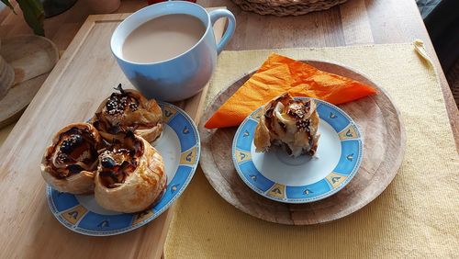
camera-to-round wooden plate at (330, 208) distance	72.4 centimetres
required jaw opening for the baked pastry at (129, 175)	8.8 centimetres
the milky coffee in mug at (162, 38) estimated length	12.0 centimetres
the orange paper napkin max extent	23.9 centimetres
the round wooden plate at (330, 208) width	25.5 centimetres
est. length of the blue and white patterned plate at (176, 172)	19.4 centimetres
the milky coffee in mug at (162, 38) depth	85.0 centimetres
